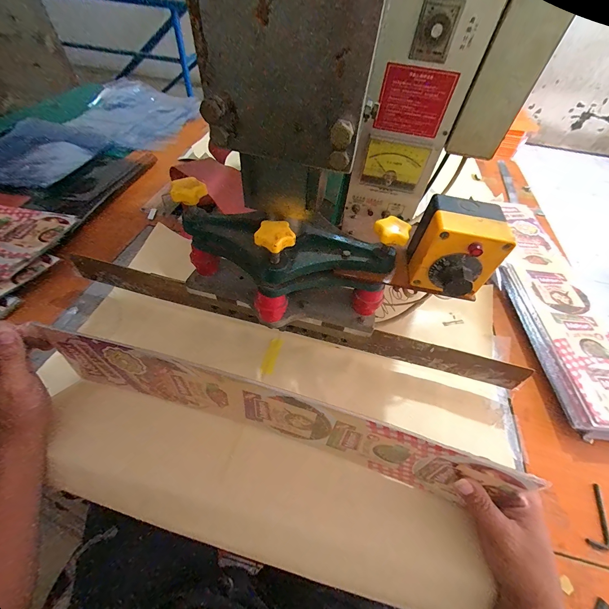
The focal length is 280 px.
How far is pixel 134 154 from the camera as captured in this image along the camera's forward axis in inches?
32.70

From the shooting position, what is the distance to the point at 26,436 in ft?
1.122

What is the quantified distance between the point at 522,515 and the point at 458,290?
23.6cm

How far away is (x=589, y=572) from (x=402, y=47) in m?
0.673

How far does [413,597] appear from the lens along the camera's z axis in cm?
32.0

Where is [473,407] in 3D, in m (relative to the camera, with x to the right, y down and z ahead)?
(0.258, 0.157, 0.431)

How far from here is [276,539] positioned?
0.353 metres

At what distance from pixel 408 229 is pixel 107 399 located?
1.479ft

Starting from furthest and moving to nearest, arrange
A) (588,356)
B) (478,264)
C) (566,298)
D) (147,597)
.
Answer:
(566,298), (588,356), (147,597), (478,264)

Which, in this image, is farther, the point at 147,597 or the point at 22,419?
the point at 147,597

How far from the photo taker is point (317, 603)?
0.416 metres

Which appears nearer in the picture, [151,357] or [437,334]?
[151,357]

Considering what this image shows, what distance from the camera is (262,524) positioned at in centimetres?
35.8

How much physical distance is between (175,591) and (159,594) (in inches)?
0.82

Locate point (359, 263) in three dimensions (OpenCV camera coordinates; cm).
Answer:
(6.2, -4.6, 31.9)

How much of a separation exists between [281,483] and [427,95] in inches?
22.51

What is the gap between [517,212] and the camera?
0.715m

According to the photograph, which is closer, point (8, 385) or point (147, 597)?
point (8, 385)

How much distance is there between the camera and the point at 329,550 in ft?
1.144

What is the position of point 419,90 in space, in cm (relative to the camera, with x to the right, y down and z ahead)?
(16.1, -30.0, 39.8)

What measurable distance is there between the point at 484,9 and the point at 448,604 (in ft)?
2.207

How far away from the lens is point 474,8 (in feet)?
1.078

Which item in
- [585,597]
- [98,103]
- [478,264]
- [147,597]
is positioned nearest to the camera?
[478,264]
